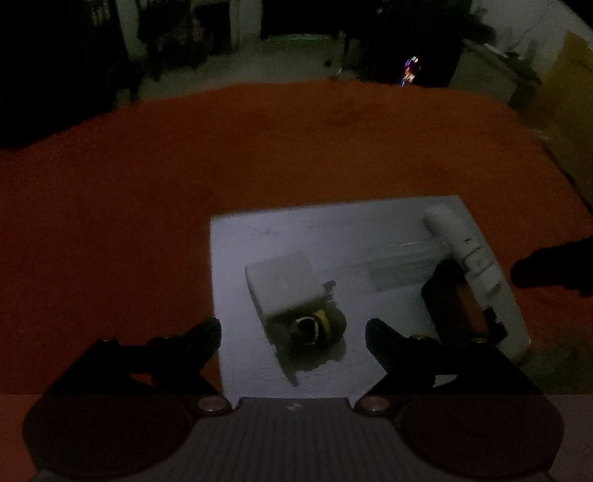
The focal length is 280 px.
1. Please report the distance between the lens and the spot at pixel (86, 194). Report lengths in cm.
36.0 cm
2. depth of the spot at pixel (196, 208)
Report lengths in cm.
34.6 cm
3. How far is the spot at pixel (66, 245) from me, looking through this camera? Report lengths in cm.
30.8 cm
4. What distance is the spot at pixel (166, 262) from the camera at? Report lengths in cm.
30.4 cm
5. Hey, which is nearer the camera, the spot at pixel (249, 147) or the spot at pixel (343, 207)?
the spot at pixel (343, 207)
6. From this vantage point, how far off is the spot at pixel (120, 274)? Report lengths in cm.
29.2 cm
